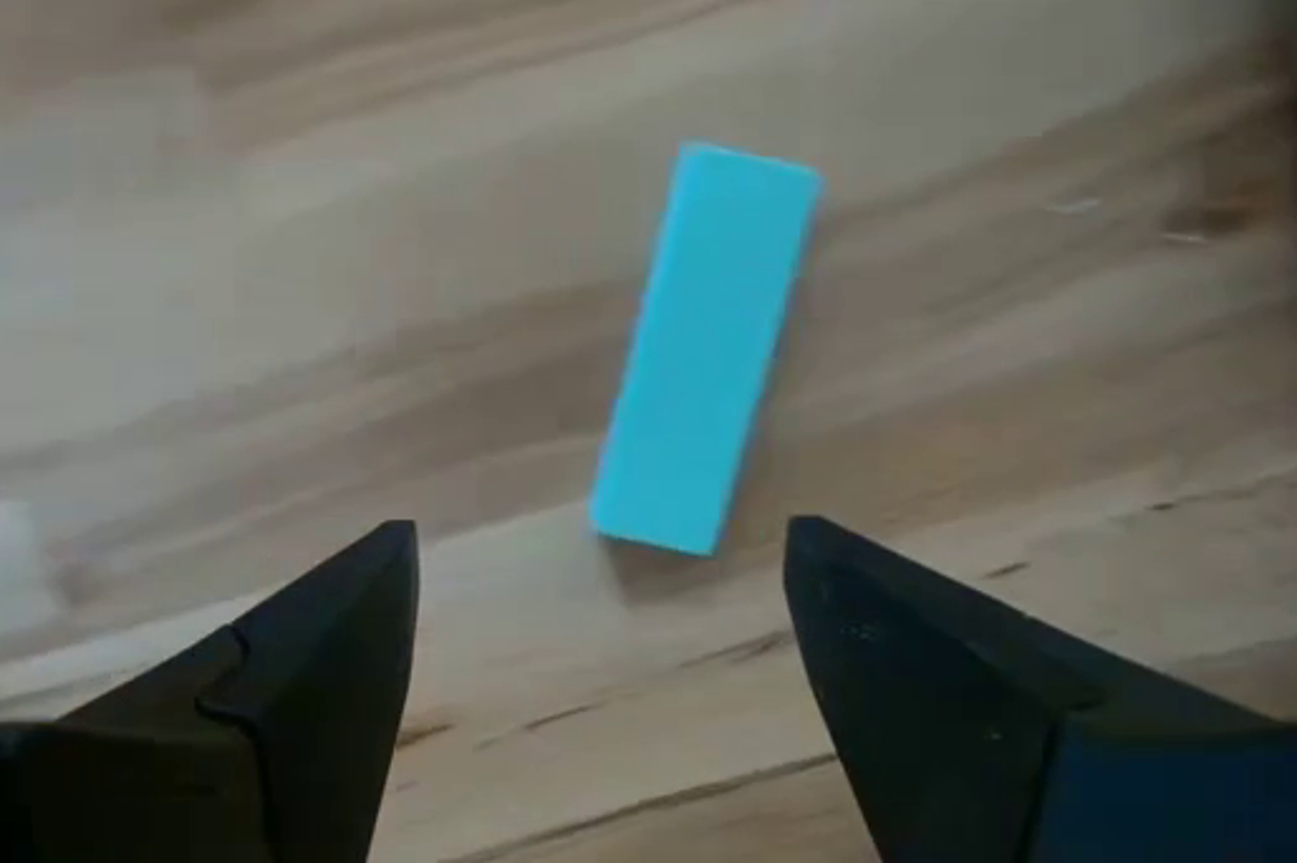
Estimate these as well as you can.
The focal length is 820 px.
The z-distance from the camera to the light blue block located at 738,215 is 18.2 centimeters.
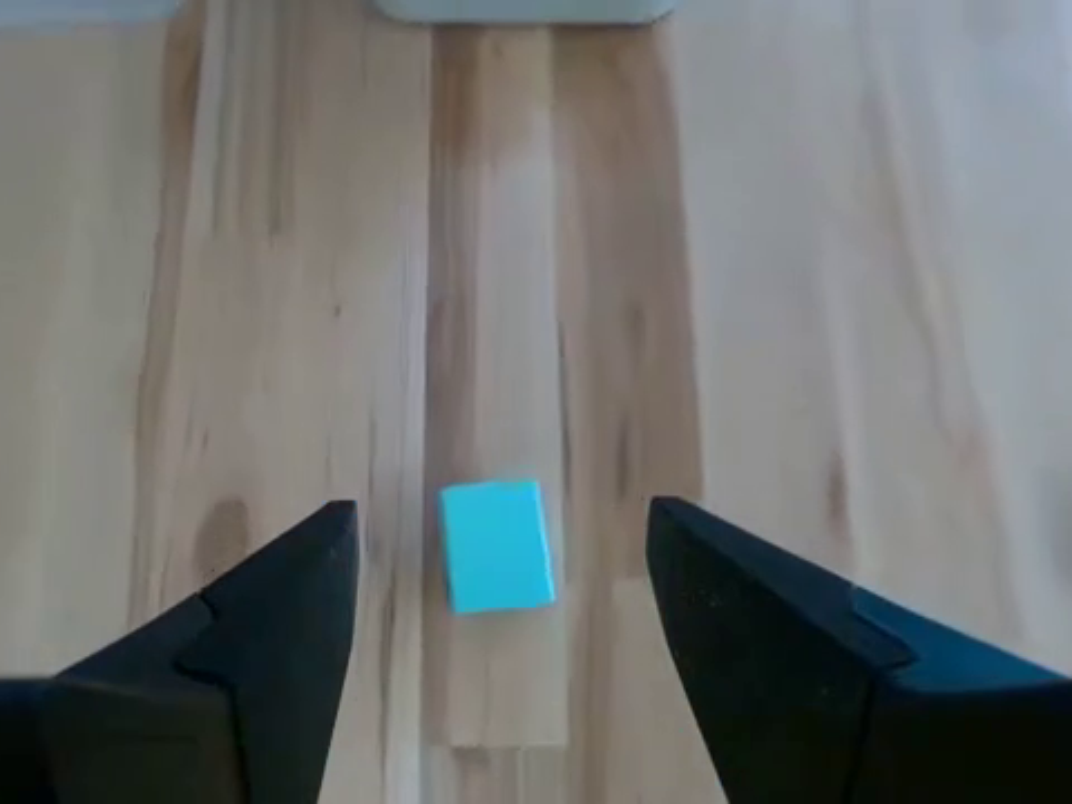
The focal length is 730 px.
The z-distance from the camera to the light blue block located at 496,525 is 21.6 centimeters.
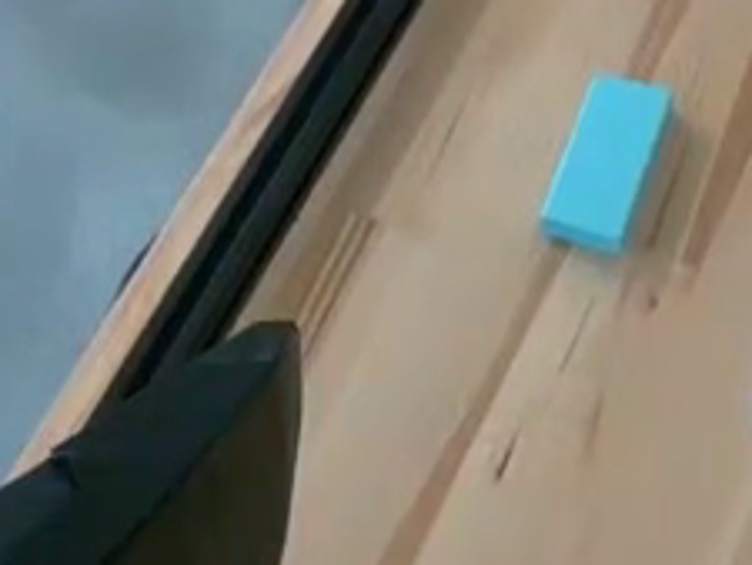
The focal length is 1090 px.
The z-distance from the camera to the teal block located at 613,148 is 37.8 centimeters.
